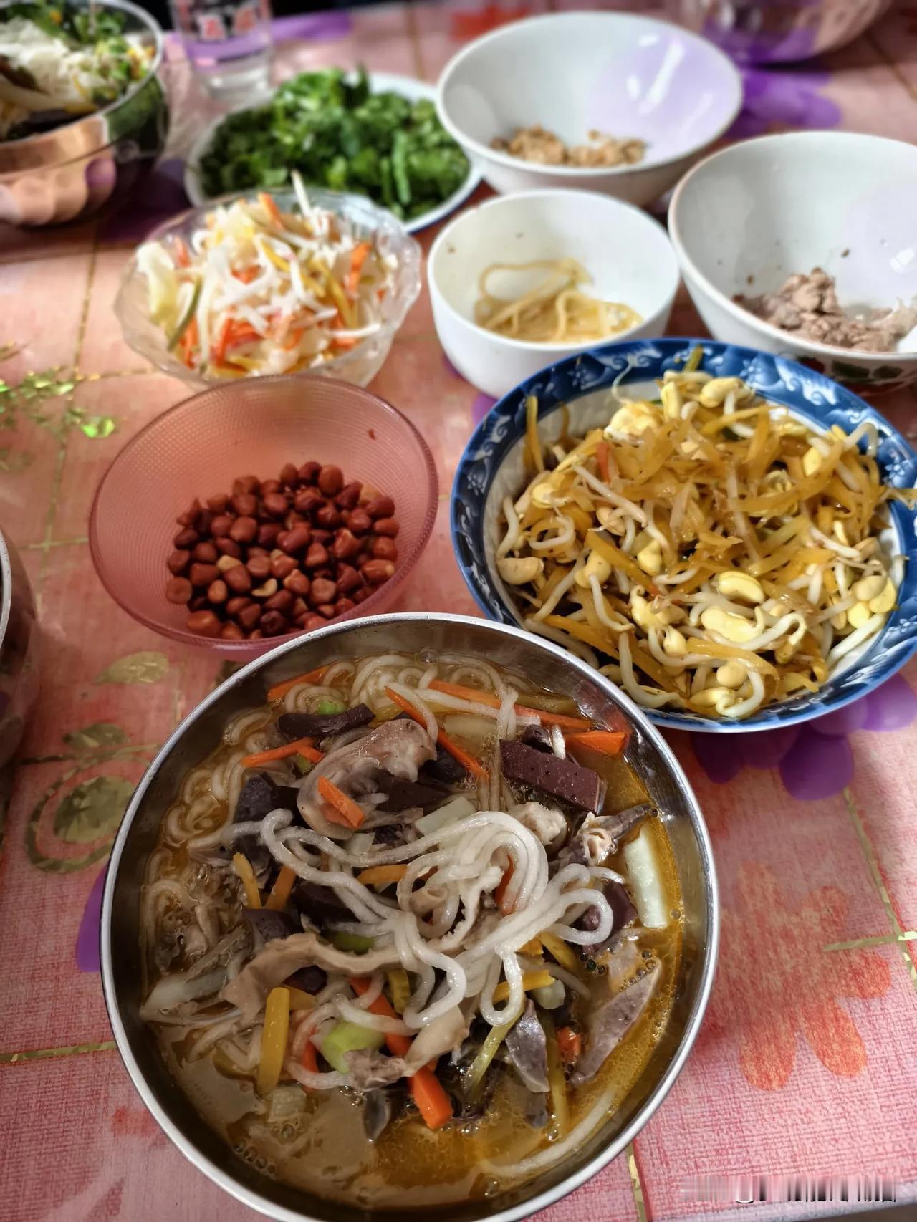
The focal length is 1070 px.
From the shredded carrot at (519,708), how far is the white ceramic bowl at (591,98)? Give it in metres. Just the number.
0.412
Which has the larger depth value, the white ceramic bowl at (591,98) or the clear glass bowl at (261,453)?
white ceramic bowl
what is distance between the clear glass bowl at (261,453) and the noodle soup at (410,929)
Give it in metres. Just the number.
0.231
